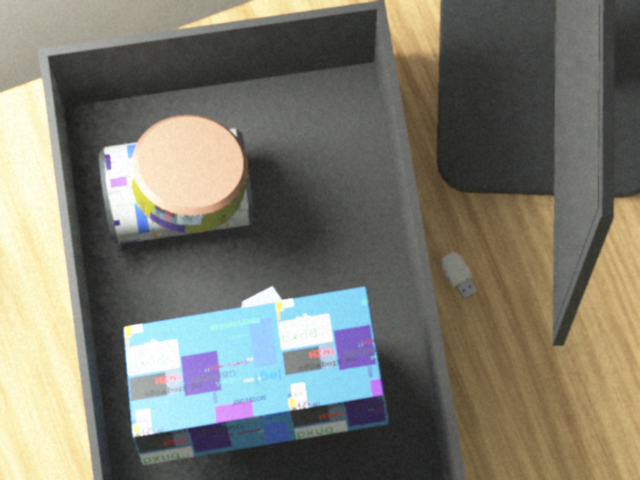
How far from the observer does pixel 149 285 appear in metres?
1.929

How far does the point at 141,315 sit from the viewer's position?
1.922 meters

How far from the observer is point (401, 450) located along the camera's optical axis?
189.3 cm

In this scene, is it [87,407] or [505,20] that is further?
[505,20]

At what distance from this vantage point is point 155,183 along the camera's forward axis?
1.822 metres

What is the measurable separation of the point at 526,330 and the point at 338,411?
22.4cm

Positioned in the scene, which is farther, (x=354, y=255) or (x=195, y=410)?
(x=354, y=255)

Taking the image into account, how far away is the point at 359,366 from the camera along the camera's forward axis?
1767 mm

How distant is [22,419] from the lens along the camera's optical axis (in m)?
1.903

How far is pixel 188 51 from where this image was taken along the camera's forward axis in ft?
6.207

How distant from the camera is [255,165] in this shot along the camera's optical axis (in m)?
1.955

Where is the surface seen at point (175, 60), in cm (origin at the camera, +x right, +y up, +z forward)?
(-11.0, 13.6, 190.6)

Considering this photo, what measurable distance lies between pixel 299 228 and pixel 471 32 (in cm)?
20.9

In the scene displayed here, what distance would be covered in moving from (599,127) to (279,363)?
37.6 centimetres

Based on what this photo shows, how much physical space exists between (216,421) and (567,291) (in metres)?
0.267

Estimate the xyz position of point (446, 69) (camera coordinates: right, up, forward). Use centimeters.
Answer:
(9.9, 13.4, 196.9)
